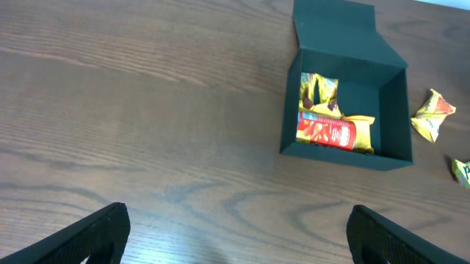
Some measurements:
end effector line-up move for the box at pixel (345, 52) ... 19.6 cm right, then 1.3 cm up
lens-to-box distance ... 42.8 cm
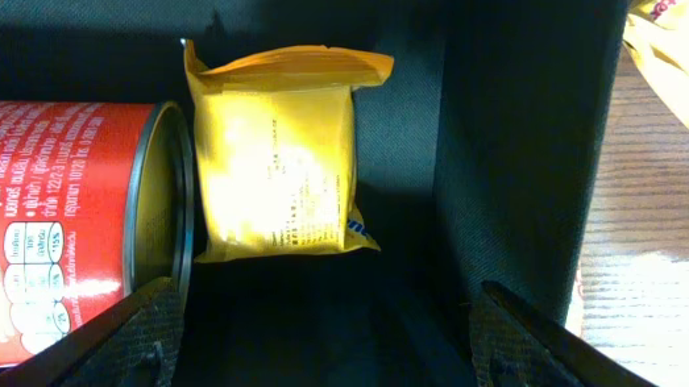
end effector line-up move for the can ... 5.4 cm left, then 2.7 cm up
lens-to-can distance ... 8.5 cm
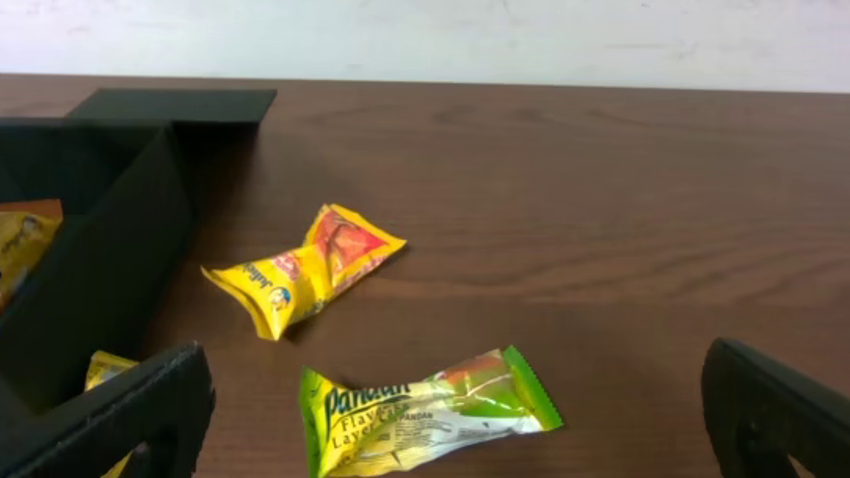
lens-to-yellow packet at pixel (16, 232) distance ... 23.8 cm
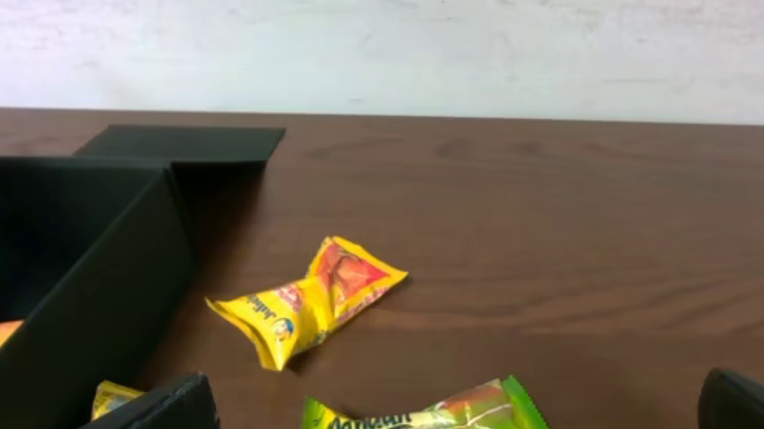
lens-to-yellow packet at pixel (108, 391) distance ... 24.9 cm
